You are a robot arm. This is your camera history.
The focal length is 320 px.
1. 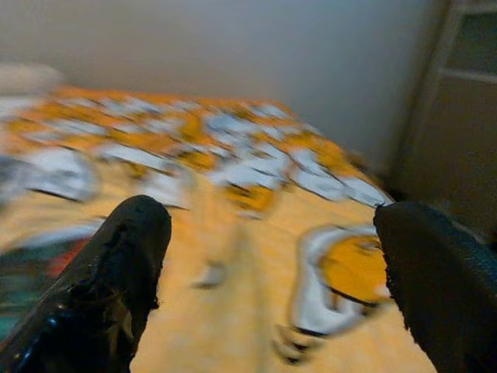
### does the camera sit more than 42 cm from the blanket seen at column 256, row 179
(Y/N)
Y

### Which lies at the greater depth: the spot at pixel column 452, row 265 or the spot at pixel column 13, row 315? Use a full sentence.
Comparing the spot at pixel column 13, row 315 and the spot at pixel column 452, row 265, the more distant object is the spot at pixel column 13, row 315.

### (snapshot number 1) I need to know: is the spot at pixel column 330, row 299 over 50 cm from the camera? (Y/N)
N

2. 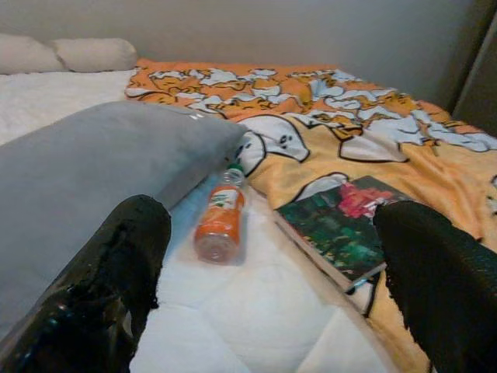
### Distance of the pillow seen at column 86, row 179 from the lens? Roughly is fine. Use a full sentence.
The pillow seen at column 86, row 179 is at a depth of 31 cm.

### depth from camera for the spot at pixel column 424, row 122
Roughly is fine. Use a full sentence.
The spot at pixel column 424, row 122 is at a depth of 81 cm.

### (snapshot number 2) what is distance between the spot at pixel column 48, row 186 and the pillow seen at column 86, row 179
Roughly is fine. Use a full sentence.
Taking depth into account, the spot at pixel column 48, row 186 and the pillow seen at column 86, row 179 are 3 cm apart.

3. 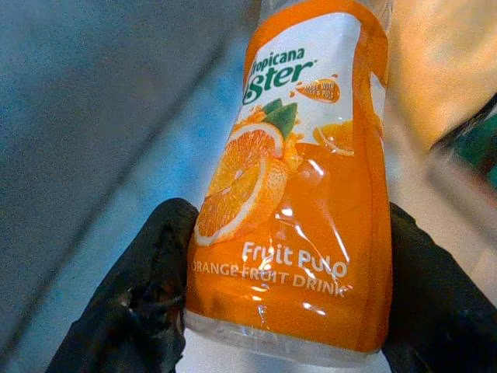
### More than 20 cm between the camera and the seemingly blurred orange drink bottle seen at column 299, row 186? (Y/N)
N

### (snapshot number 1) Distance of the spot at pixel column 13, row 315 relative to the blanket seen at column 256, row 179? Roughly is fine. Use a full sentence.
The distance from the blanket seen at column 256, row 179 to the spot at pixel column 13, row 315 is 43 cm.

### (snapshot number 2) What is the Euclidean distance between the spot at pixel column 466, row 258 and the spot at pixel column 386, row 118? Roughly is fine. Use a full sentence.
The spot at pixel column 466, row 258 and the spot at pixel column 386, row 118 sit about 84 cm from each other.

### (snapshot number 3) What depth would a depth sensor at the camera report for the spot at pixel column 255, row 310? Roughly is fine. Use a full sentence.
The spot at pixel column 255, row 310 sits 6 cm from the camera.

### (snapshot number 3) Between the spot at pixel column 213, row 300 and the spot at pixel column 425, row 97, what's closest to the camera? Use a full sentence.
Between the spot at pixel column 213, row 300 and the spot at pixel column 425, row 97, the one more in the foreground is the spot at pixel column 213, row 300.

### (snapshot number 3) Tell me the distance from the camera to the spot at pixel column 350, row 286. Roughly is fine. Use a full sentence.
The estimated depth of the spot at pixel column 350, row 286 from the camera is 6 cm.

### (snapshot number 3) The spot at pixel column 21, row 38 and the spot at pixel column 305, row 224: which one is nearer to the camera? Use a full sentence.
Comparing how far the spot at pixel column 21, row 38 and the spot at pixel column 305, row 224 are from the camera, the nearer is the spot at pixel column 305, row 224.

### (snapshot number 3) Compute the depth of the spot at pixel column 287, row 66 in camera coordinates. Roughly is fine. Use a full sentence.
The distance between the lens and the spot at pixel column 287, row 66 is 9 cm.

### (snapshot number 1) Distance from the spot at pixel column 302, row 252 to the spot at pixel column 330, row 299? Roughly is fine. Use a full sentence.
Between the spot at pixel column 330, row 299 and the spot at pixel column 302, row 252, the distance is 8 cm.

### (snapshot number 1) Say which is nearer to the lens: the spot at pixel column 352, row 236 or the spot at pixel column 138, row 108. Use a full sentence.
Comparing the spot at pixel column 352, row 236 and the spot at pixel column 138, row 108, the smaller distance from the camera belongs to the spot at pixel column 352, row 236.

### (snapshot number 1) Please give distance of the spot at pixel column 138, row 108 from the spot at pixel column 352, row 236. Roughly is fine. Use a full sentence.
distance from the spot at pixel column 138, row 108 to the spot at pixel column 352, row 236 is roughly 87 cm

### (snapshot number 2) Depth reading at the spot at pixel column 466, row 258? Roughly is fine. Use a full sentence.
The camera sees the spot at pixel column 466, row 258 at a depth of 7 cm.

